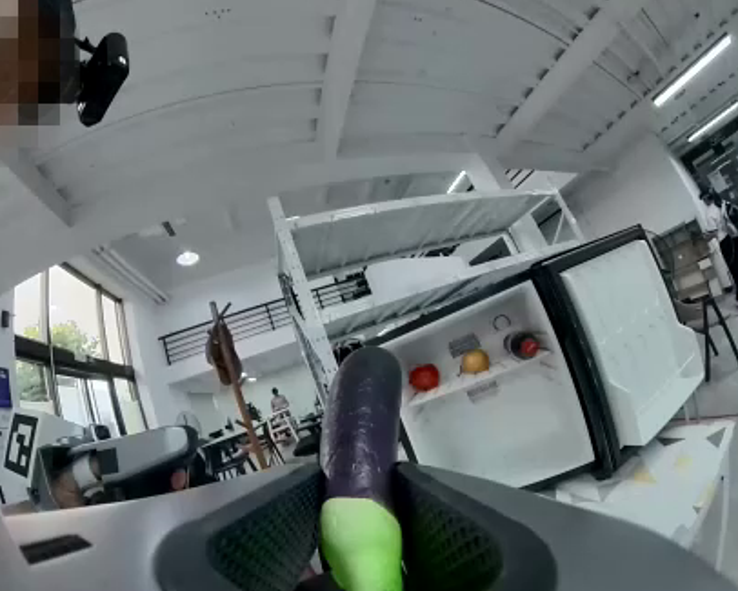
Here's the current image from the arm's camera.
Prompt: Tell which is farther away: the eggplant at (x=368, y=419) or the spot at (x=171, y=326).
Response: The spot at (x=171, y=326) is the more distant one.

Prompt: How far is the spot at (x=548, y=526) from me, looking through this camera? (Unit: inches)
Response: That's 1.9 inches.

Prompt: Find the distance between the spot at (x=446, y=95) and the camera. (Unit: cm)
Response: The spot at (x=446, y=95) sits about 193.4 centimeters away.

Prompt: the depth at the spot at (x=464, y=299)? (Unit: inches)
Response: Close to 22.5 inches.

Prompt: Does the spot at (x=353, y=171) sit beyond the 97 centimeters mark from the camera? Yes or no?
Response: yes

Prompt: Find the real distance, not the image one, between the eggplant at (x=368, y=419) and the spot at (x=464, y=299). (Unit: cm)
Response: It's about 50.8 centimeters.

